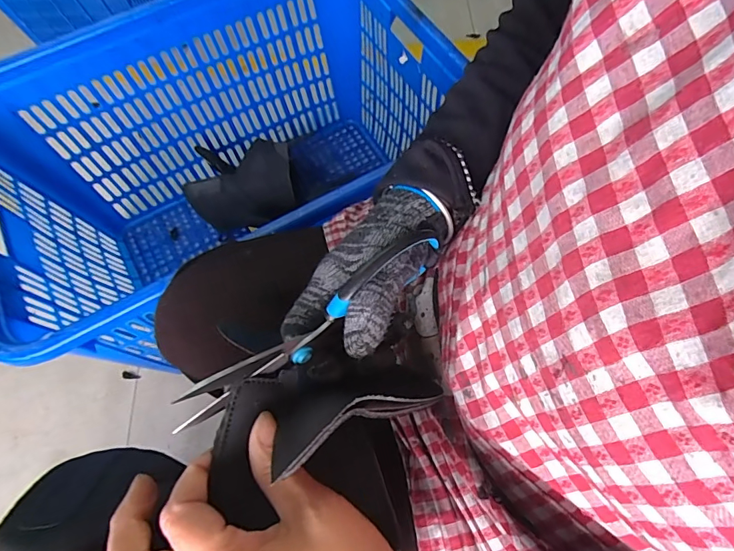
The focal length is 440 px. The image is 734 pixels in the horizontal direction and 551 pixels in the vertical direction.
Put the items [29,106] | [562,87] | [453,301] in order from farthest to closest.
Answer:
[29,106] > [453,301] > [562,87]

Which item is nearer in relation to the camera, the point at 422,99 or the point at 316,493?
the point at 316,493

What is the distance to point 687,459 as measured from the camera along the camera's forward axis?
14.1 cm

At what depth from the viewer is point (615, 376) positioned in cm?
15.9

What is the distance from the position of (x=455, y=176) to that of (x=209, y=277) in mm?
282

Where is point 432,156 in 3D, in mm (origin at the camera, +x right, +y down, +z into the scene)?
(47, -83, 309)

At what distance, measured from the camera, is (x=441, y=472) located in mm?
348

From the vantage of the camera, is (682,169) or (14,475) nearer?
(682,169)

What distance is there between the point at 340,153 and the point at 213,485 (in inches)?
37.42

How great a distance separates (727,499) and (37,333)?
702 mm

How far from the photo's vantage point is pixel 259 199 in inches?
36.25

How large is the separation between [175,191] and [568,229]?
1039 mm

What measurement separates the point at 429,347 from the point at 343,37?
828mm

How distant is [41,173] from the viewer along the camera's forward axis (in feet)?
2.821

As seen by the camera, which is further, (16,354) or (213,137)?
(213,137)

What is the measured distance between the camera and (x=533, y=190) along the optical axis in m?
0.202

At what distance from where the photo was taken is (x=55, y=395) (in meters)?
0.902

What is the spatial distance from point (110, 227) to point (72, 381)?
331mm

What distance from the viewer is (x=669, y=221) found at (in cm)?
14.3

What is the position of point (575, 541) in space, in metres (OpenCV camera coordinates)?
(0.128, 0.163, 0.257)

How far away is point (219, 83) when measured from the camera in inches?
36.57

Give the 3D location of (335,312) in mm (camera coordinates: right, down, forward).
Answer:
(-18, 23, 271)

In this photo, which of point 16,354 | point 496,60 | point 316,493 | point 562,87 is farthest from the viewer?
point 16,354
